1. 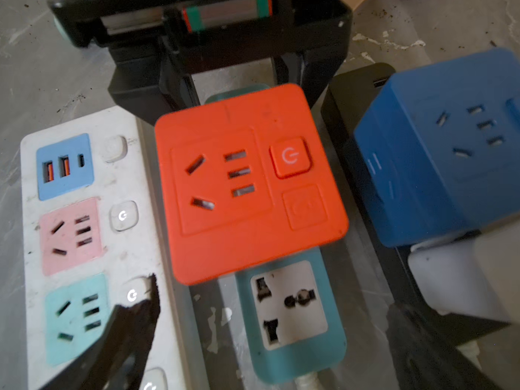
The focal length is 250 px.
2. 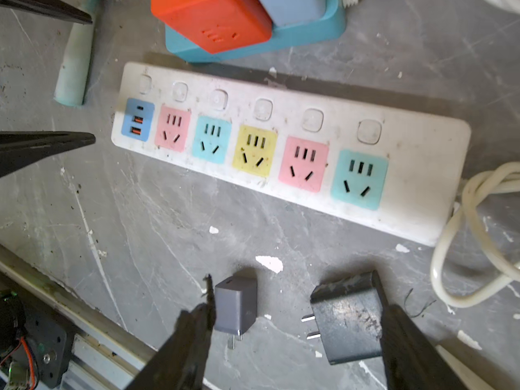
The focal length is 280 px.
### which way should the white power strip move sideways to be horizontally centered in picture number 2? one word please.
left

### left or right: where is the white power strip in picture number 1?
left

